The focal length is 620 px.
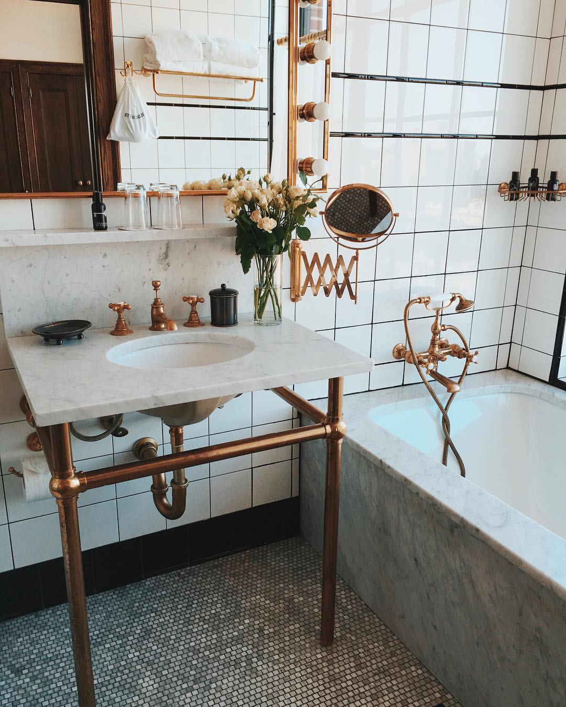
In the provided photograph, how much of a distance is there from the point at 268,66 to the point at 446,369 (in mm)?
1289

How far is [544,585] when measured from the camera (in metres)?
1.25

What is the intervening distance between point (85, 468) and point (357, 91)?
57.8 inches

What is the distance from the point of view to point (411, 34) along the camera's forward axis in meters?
2.01

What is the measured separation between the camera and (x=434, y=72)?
2.08m

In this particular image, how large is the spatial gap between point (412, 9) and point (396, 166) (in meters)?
0.49

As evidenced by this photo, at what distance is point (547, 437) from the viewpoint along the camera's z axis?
2.26 metres

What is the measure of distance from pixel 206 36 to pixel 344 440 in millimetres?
1245

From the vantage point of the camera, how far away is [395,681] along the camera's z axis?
1665mm

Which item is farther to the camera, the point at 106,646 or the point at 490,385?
the point at 490,385

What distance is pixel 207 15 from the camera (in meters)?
1.72

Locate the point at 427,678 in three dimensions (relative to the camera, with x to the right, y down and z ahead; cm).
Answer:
(39, 88, 167)

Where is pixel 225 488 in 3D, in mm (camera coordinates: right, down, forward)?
(-201, 470, 2141)

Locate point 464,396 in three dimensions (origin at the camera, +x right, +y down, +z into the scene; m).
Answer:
(0.69, 0.16, 2.33)

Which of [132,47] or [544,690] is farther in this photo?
[132,47]

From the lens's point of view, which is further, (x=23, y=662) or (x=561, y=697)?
(x=23, y=662)

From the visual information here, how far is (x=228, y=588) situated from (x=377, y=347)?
3.23 ft

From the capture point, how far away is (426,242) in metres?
2.24

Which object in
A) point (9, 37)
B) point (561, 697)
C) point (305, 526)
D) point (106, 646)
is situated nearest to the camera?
point (561, 697)

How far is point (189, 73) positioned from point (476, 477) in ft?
5.45

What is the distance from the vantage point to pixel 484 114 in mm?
2215

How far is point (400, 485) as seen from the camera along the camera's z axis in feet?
5.52

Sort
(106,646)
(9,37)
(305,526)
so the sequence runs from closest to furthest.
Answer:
(9,37)
(106,646)
(305,526)
